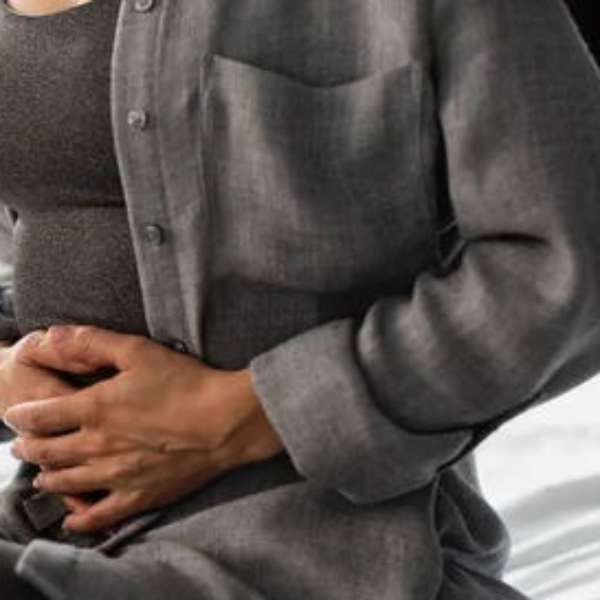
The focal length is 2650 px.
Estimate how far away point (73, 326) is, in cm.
168.0
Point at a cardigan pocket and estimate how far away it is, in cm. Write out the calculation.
Location: (317, 179)
Edges: (203, 130), (436, 229)
Apparent span = √((436 − 203)² + (229 − 130)²) = 253 px
True span ≈ 15.0 cm
Depth = focal length × true span ÷ apparent span = 2650 × 15.0 ÷ 253 = 157.1 cm
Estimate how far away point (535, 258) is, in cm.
151.5
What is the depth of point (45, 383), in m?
1.687
